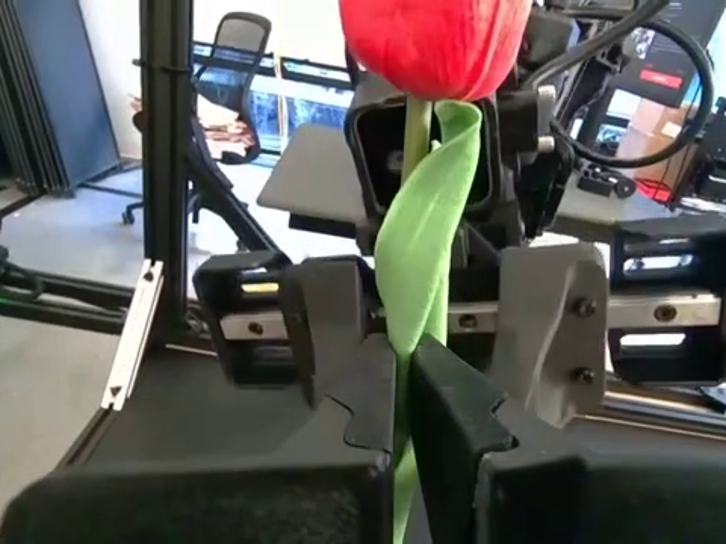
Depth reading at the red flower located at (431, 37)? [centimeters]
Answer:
9.3cm
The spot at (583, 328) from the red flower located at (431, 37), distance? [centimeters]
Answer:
8.8cm
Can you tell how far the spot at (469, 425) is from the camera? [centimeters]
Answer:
6.7cm
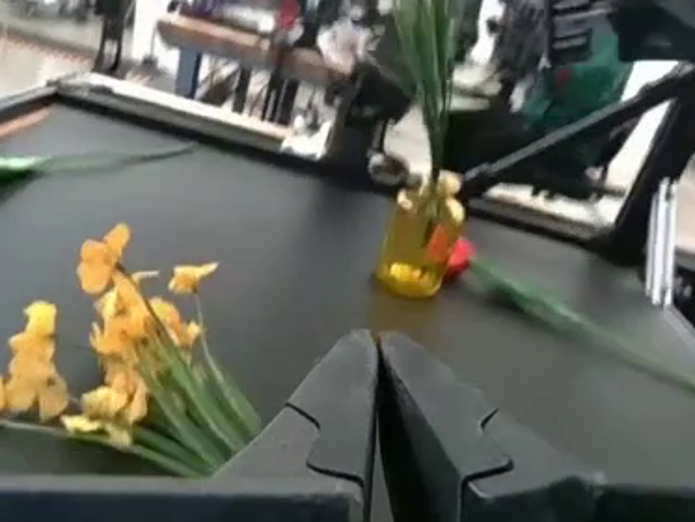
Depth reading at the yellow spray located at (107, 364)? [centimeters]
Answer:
31.0cm
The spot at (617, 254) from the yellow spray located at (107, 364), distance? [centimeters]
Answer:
62.8cm
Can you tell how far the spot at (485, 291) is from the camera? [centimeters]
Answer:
56.7cm
